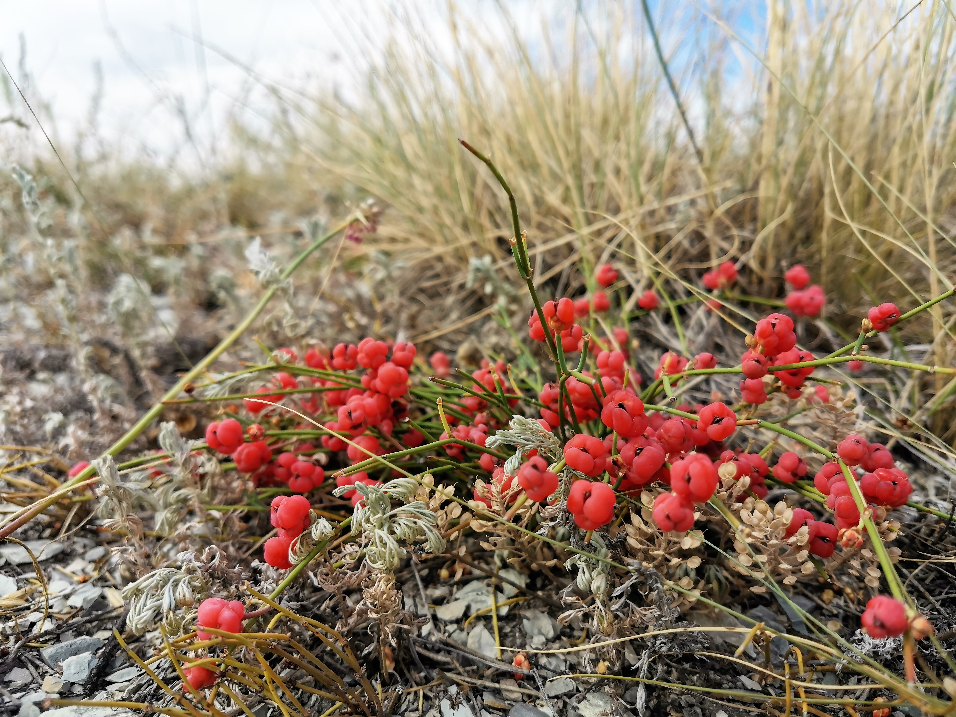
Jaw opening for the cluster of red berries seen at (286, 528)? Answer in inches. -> 0.3in.
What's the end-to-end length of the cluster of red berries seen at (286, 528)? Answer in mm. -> 15mm.
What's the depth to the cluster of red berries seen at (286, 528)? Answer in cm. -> 13.0cm.
